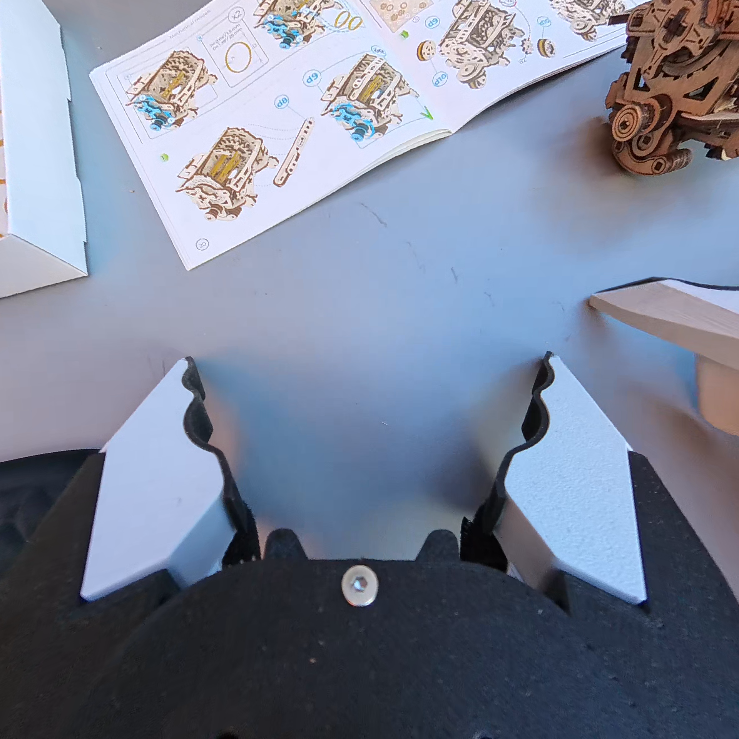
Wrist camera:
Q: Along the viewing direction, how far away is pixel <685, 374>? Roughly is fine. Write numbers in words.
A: fourteen centimetres
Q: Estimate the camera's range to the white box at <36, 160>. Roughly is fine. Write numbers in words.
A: fourteen centimetres
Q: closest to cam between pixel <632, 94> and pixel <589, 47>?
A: pixel <632, 94>
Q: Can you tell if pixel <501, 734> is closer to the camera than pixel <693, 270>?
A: yep
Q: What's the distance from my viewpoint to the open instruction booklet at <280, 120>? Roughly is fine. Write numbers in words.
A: sixteen centimetres
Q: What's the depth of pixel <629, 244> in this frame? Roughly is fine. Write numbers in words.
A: fifteen centimetres
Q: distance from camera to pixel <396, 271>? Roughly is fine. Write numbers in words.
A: fifteen centimetres
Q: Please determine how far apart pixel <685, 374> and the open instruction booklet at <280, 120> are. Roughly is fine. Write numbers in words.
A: twenty-three centimetres
